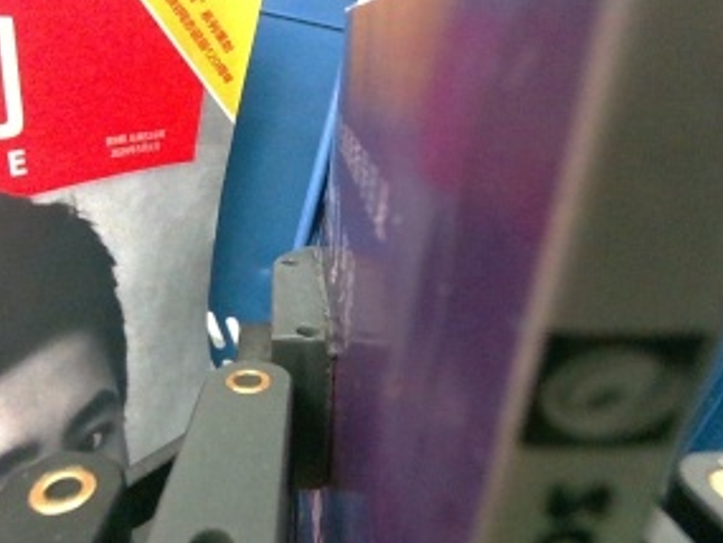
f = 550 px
Operator: Which one is less deep in the scene, pixel (110,41) or pixel (257,392)?
Robot: pixel (257,392)
Operator: Find which of pixel (57,24) and pixel (125,95) lies farther from the camera.
Robot: pixel (125,95)
Operator: If you stretched a string from pixel (95,414) straight to pixel (110,41), how long would it be (m)? Digits only.
Robot: 0.107
